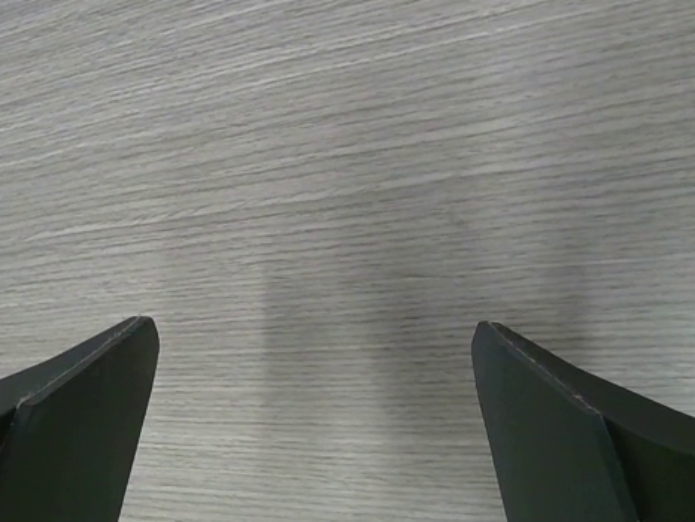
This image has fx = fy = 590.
**What depth would a depth sensor at the camera report for the point at x=534, y=175 (centimetres)? Leave out the unit.**
18.2

**Which has the larger depth value, the point at x=574, y=354 or the point at x=230, y=148?**
point at x=230, y=148

**What's the z-distance of the point at x=349, y=304 from the camera (centimetres)? Leave out the unit.**
19.8

**In the actual world, the point at x=297, y=239 is how far from the point at x=534, y=175 (centimetres)? Leave out the unit.**
8.1

**Depth estimate for the point at x=297, y=239, please. Answer in centimetres. Leave out the unit.**
20.6

**Calculate the distance from the point at x=410, y=419 to the point at x=230, y=148. Answer in centimetres. Leave out the unit.**
11.7

**Quick one: the point at x=519, y=340 or the point at x=410, y=419, which is farther out from the camera?**
point at x=410, y=419

